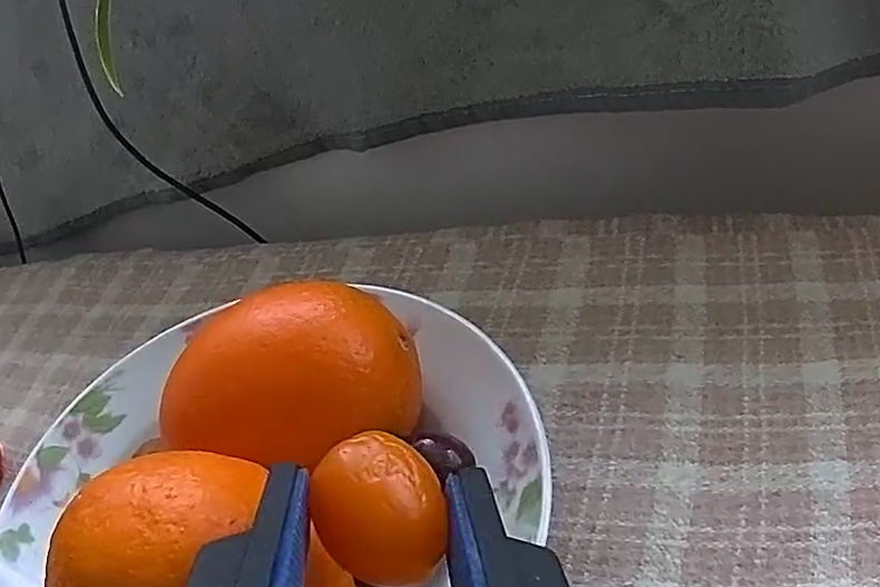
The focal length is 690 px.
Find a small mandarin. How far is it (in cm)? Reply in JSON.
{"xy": [379, 522], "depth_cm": 11.0}
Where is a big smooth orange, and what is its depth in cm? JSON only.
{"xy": [293, 372], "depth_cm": 16.9}
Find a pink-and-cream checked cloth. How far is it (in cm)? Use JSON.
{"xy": [867, 444], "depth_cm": 16.0}
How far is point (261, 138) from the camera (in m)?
0.347
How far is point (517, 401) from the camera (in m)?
0.178
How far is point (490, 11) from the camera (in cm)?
26.2
